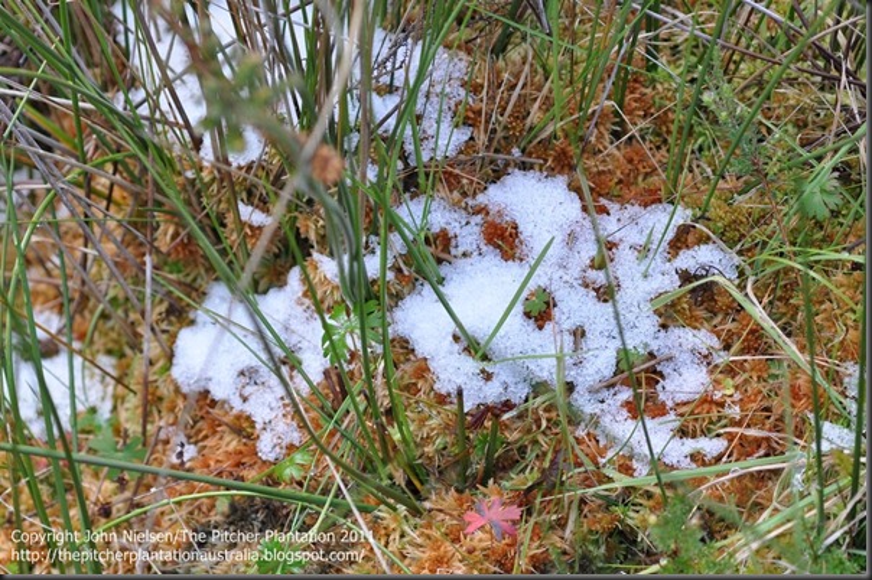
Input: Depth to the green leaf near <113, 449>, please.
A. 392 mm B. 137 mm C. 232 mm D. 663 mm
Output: D
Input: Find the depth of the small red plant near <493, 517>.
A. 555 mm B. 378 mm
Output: A
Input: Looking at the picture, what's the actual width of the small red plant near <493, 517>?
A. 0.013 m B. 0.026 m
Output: B
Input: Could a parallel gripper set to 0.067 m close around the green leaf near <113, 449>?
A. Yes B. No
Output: A
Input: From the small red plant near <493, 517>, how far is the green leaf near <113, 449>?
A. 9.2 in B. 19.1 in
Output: A
